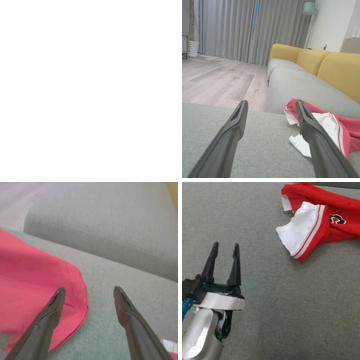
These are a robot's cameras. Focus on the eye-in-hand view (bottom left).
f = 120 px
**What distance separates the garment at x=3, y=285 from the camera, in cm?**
14.7 centimeters

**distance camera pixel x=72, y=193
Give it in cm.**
46.8 centimeters

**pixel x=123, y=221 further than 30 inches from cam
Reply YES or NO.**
NO

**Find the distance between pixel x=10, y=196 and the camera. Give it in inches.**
42.8 inches

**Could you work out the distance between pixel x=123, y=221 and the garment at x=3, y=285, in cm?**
37.8 centimeters

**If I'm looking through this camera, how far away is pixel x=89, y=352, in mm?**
148 millimeters

